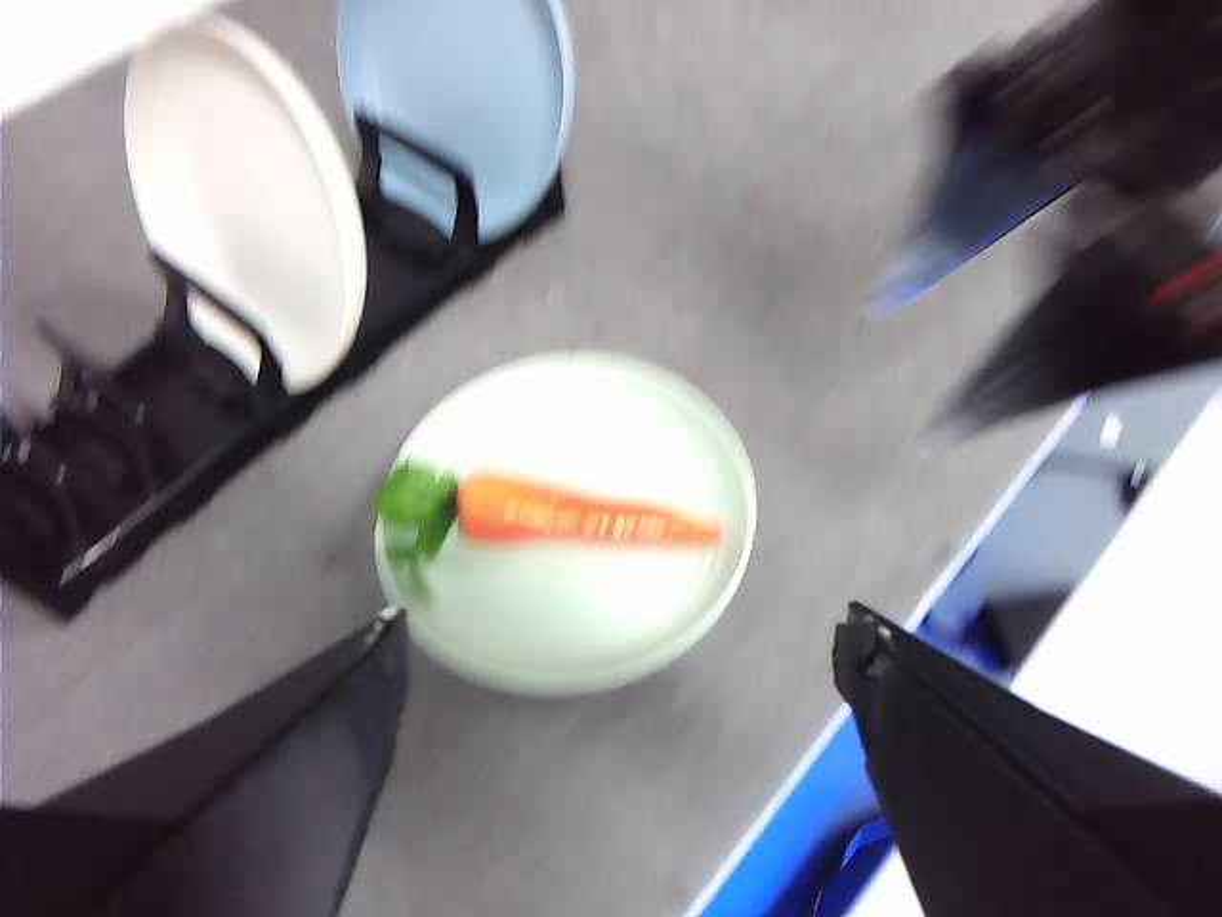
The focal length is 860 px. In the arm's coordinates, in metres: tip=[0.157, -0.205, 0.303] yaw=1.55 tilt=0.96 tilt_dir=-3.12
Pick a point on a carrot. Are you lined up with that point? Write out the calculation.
Carrot: pixel (503, 507)
Spot straight below the gripper: (665, 908)
Gap right in the image ≈ -0.081 m
Gap up in the image ≈ 0.184 m
Image right, in the arm's axes = (cos(yaw), sin(yaw)) = (cos(1.55), sin(1.55)) = (0.021, 1.000)
Image up, in the arm's axes = (-sin(yaw), cos(yaw)) = (-1.000, 0.021)
Move = gap right * image right + gap up * image up = -0.081 * (0.021, 1.000) + 0.184 * (-1.000, 0.021) = (-0.186, -0.077) m
New position = tip + move = (0.157, -0.205) + (-0.186, -0.077) = (-0.029, -0.282) m
Distance to move = sqrt((-0.186)^2 + (-0.077)^2) = 0.201 m
Lined up (within 0.02 m)? 0.201 >= 0.02, so no
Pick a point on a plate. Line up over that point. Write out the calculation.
Plate: pixel (545, 616)
Spot straight below the gripper: (665, 908)
Gap right in the image ≈ -0.060 m
Gap up in the image ≈ 0.136 m
Image right, in the arm's axes = (cos(yaw), sin(yaw)) = (cos(1.55), sin(1.55)) = (0.021, 1.000)
Image up, in the arm's axes = (-sin(yaw), cos(yaw)) = (-1.000, 0.021)
Move = gap right * image right + gap up * image up = -0.060 * (0.021, 1.000) + 0.136 * (-1.000, 0.021) = (-0.137, -0.057) m
New position = tip + move = (0.157, -0.205) + (-0.137, -0.057) = (0.020, -0.262) m
Distance to move = sqrt((-0.137)^2 + (-0.057)^2) = 0.148 m
Lined up before the move (within 0.02 m)? 0.148 >= 0.02, so no
